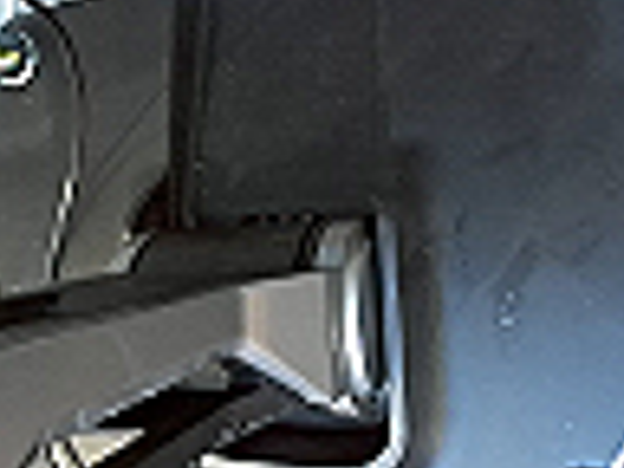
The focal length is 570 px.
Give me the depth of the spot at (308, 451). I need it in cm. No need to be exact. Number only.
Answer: 43
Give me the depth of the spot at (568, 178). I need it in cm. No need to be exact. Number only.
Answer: 38
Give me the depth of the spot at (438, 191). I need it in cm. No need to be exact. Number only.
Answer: 41
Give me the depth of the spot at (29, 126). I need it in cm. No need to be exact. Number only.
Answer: 55
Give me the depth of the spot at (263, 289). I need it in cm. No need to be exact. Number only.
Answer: 28
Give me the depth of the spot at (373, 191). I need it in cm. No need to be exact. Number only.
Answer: 45
